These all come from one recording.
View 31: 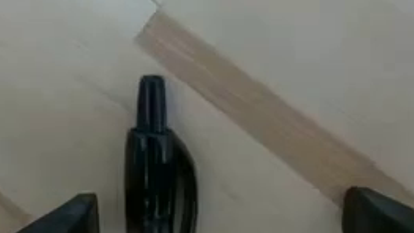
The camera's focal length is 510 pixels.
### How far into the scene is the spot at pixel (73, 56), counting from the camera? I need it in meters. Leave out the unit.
0.102

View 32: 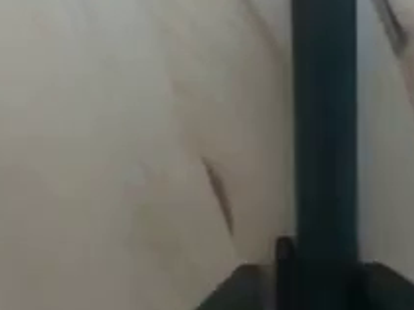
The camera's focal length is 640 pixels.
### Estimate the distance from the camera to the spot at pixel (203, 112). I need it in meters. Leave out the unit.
0.094

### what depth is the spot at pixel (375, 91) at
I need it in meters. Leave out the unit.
0.089

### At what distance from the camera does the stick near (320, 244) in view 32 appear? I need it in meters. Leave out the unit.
0.090

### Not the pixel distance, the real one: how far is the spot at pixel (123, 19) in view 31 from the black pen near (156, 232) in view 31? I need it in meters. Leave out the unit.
0.044

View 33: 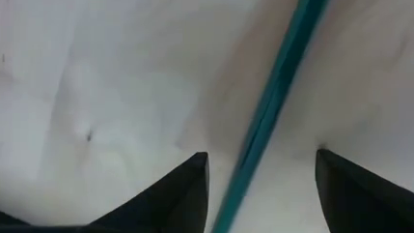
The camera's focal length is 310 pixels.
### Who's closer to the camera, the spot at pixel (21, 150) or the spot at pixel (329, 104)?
spot at pixel (329, 104)

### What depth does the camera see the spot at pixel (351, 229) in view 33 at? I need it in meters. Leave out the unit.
0.078

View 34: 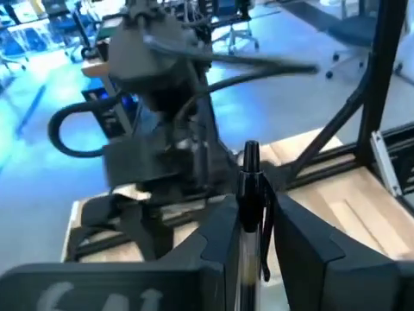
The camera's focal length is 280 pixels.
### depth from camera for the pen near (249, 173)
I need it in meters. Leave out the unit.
0.102

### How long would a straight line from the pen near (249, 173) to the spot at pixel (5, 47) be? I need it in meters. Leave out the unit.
5.252

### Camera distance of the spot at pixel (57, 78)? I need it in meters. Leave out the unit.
4.221

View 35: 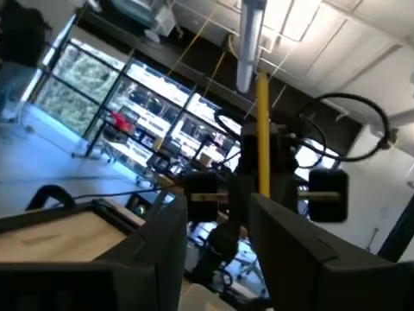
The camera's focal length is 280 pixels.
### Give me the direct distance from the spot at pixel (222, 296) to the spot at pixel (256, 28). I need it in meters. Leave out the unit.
3.330

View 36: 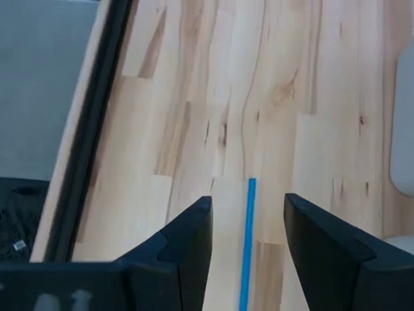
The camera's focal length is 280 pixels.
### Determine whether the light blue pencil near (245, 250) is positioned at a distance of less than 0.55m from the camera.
yes

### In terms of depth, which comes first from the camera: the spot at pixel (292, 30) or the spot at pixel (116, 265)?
spot at pixel (116, 265)

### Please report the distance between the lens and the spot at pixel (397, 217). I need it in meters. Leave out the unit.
0.280

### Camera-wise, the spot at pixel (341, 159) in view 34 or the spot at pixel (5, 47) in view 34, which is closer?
spot at pixel (341, 159) in view 34

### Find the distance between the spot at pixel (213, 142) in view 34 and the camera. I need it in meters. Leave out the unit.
0.258

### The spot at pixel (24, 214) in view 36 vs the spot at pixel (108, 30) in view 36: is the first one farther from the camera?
yes

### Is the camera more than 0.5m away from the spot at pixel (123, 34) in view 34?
no

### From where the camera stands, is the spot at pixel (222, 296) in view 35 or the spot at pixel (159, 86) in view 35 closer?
spot at pixel (222, 296) in view 35

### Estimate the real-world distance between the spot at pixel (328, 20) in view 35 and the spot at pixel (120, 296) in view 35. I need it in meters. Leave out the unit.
3.738

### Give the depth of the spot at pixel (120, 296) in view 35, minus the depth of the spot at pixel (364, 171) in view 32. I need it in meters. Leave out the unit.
-0.054

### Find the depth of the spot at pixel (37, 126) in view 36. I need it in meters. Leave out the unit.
1.320

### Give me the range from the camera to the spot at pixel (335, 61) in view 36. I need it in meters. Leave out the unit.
0.328

